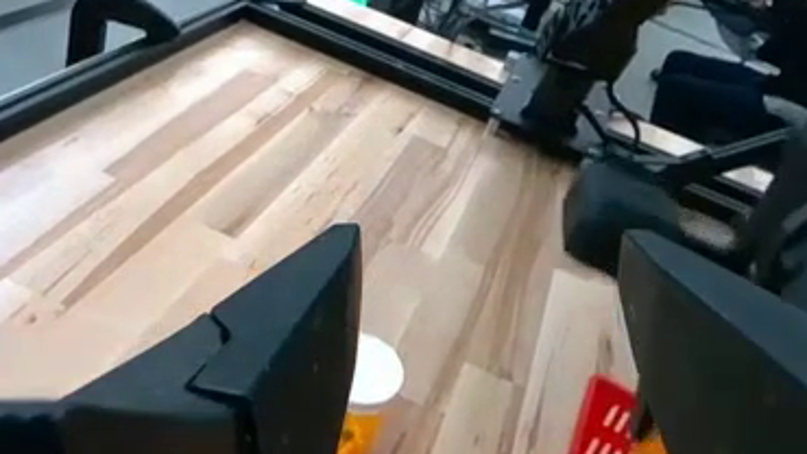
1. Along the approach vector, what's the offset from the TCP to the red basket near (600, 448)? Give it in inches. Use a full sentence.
Along the gripper's pointing direction, the red basket near (600, 448) lies ahead of the fingertips by 7.0 in.
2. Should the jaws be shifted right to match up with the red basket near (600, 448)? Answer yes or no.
yes
